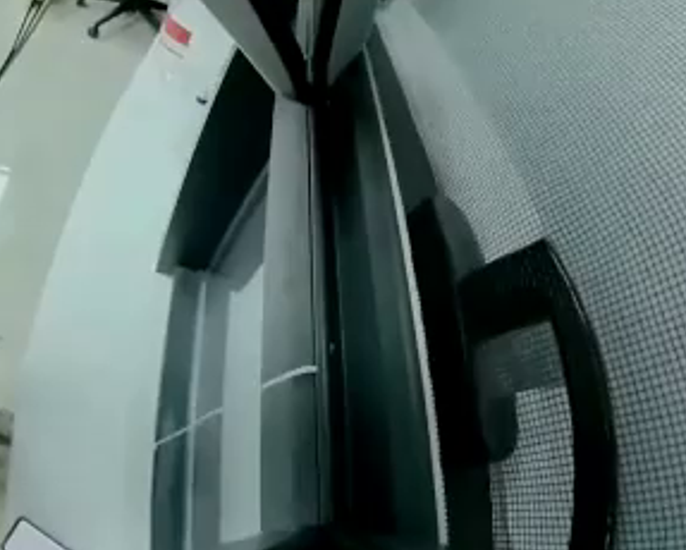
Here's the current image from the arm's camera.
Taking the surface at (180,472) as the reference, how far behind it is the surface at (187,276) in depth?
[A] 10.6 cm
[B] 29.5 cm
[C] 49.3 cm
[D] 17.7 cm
D
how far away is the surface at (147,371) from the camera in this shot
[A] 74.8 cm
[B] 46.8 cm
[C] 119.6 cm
A
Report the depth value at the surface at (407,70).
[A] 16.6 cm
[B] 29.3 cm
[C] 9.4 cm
B
